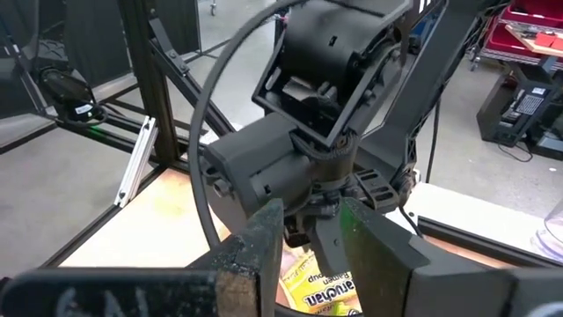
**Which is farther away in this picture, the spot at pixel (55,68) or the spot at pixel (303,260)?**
spot at pixel (55,68)

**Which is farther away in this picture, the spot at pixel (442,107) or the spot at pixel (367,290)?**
spot at pixel (442,107)

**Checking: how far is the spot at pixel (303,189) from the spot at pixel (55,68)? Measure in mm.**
547

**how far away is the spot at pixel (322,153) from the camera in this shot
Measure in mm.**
192

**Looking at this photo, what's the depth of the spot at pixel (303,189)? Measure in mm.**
191

